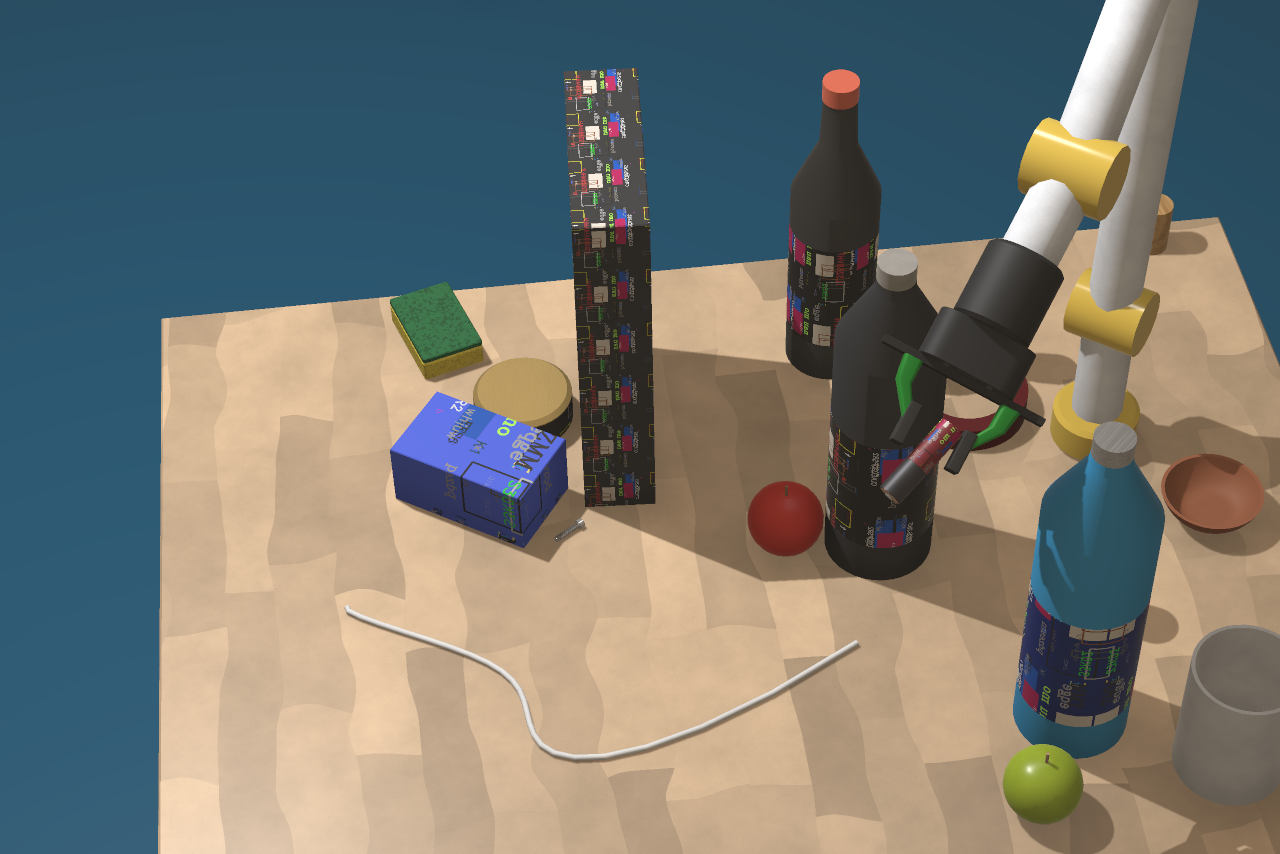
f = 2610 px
From the sponge at pixel column 436, row 330 to the bottle at pixel column 868, row 423 it is 47cm.
The distance of the point at column 281, row 496 from the box at pixel column 611, row 285 is about 38cm.
As the crow flies, the point at column 988, row 248 to the point at column 1262, row 146 is 173cm.
The distance between the lens and the bottle at pixel column 868, row 423 is 200cm.
The sponge at pixel column 436, row 330 lies at roughly 230cm from the camera.
